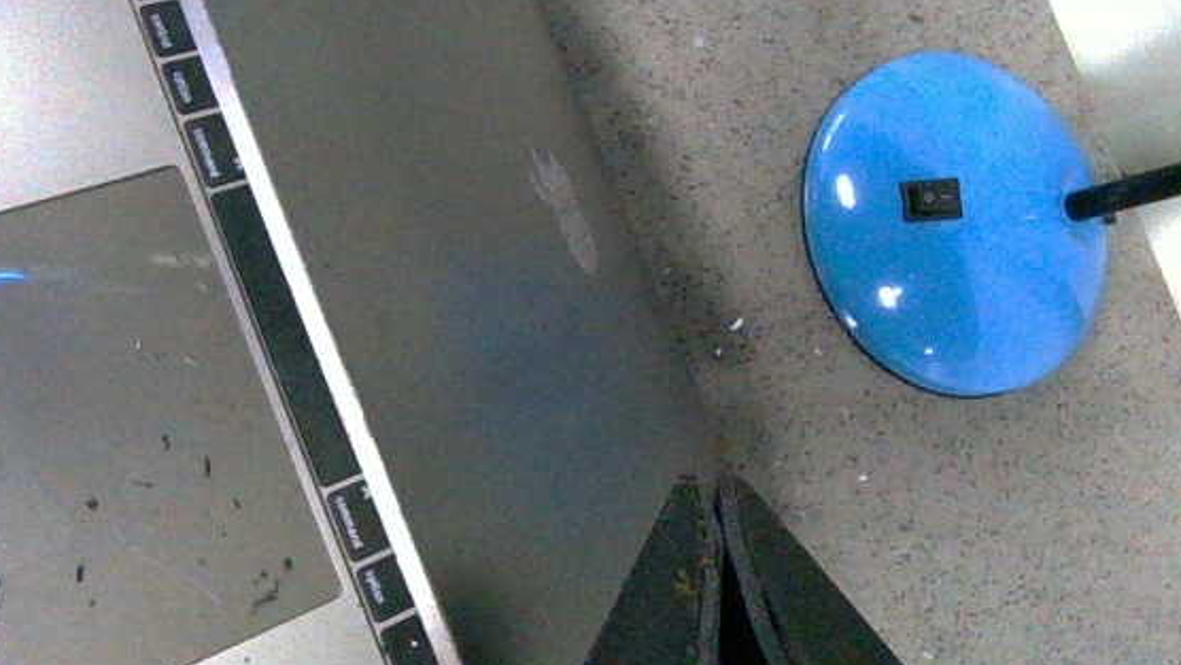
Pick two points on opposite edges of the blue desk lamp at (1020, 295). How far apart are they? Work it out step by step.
Actual span ≈ 11.5 cm
Endpoints: (997, 394), (1061, 120)
Apparent span = √((1061 - 997)² + (394 - 120)²) = 281 px
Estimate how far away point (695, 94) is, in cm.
31.7
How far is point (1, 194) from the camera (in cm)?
23.5
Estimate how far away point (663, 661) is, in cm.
6.9
